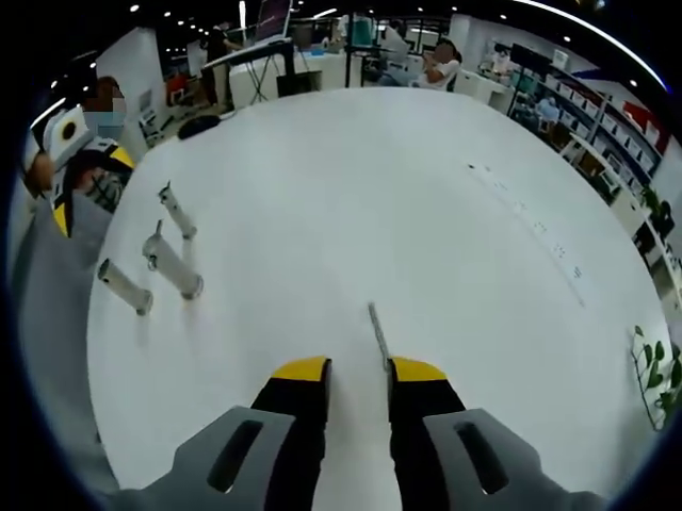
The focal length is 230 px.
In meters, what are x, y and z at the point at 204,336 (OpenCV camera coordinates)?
(-0.113, 0.059, 0.139)

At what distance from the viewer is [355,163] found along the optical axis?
0.879ft

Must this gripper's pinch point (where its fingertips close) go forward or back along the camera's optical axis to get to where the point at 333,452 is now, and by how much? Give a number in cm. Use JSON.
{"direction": "back", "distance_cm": 2.4}

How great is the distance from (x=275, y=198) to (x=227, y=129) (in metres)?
0.299

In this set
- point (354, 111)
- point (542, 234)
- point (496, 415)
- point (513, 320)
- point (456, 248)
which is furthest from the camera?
point (354, 111)

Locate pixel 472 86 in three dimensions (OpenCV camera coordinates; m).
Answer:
(1.635, -2.359, 2.057)

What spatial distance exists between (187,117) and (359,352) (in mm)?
4711

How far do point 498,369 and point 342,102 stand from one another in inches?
21.84

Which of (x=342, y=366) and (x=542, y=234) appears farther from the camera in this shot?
(x=542, y=234)

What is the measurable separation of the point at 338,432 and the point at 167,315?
16.6cm

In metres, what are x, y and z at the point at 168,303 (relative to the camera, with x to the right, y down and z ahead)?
(-0.163, 0.039, 0.150)

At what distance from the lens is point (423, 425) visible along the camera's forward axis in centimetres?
5.2

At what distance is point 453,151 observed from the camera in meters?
0.312

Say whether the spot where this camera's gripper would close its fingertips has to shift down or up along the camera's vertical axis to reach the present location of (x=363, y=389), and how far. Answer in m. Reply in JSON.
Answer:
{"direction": "down", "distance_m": 0.021}

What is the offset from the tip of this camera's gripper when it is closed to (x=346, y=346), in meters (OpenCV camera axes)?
(-0.008, -0.004, 0.019)

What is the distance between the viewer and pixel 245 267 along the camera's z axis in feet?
0.577

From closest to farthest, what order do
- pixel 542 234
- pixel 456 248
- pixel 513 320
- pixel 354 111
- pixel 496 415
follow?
pixel 496 415 → pixel 513 320 → pixel 456 248 → pixel 542 234 → pixel 354 111

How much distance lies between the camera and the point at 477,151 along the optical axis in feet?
1.075

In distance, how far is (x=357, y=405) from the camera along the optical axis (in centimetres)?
12.2

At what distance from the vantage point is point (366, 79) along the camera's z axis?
197.7 centimetres

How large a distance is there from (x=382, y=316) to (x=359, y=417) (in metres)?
0.073

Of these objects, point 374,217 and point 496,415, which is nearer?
point 496,415

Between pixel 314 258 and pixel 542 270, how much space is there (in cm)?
24.3

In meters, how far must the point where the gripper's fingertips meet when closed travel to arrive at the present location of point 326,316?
0.043

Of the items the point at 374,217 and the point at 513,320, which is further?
the point at 374,217

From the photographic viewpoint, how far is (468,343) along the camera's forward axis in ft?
0.477

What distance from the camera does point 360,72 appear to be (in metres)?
1.569
